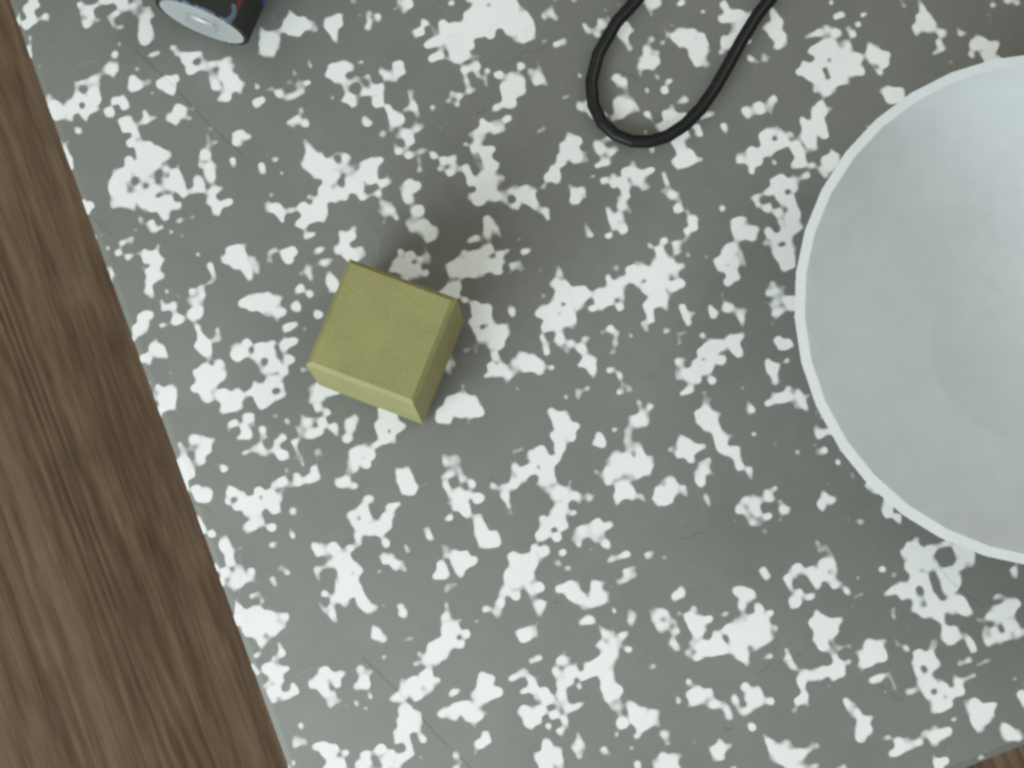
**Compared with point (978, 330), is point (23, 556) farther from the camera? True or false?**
true

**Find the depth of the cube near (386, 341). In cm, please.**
The distance between the camera and the cube near (386, 341) comes out to 75.6 centimeters.

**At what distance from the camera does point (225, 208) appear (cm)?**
Along the camera's viewing axis, point (225, 208) is 80.4 centimeters out.

